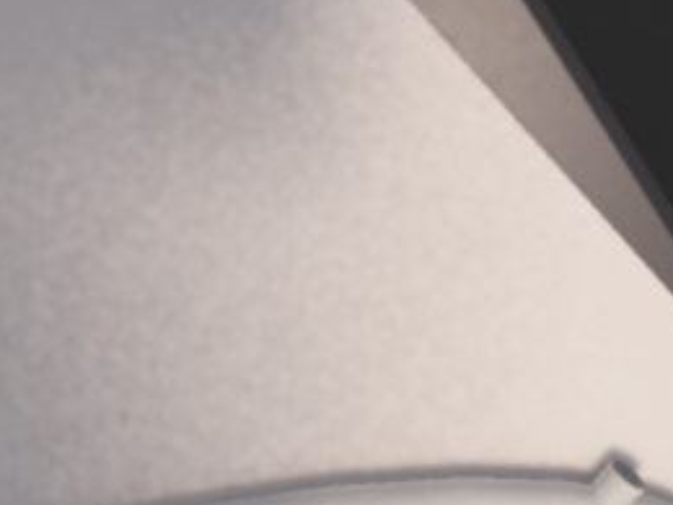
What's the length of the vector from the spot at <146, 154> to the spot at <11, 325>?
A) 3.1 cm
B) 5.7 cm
A) 3.1 cm

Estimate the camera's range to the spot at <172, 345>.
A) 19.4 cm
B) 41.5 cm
A) 19.4 cm

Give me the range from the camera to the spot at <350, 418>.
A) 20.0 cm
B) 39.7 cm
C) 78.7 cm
A) 20.0 cm

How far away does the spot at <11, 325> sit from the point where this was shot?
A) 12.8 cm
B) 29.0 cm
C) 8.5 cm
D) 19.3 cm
D) 19.3 cm

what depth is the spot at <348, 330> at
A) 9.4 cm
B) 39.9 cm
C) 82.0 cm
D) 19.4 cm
D) 19.4 cm

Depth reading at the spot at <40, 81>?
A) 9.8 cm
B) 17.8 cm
B) 17.8 cm

